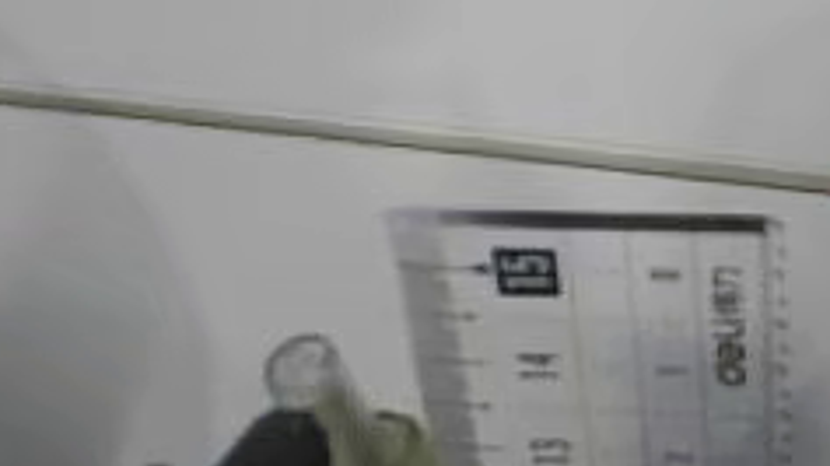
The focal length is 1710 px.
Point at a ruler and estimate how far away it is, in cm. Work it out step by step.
Location: (600, 352)
Endpoints: (429, 415), (789, 415)
Span in the image = 789 − 429 = 360 px
Physical span ≈ 2.9 cm
Distance = focal length × physical span / span in the image = 1710 × 2.9 / 360 = 13.8 cm
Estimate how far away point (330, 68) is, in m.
0.306
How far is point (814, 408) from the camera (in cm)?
27.5
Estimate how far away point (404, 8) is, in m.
0.312
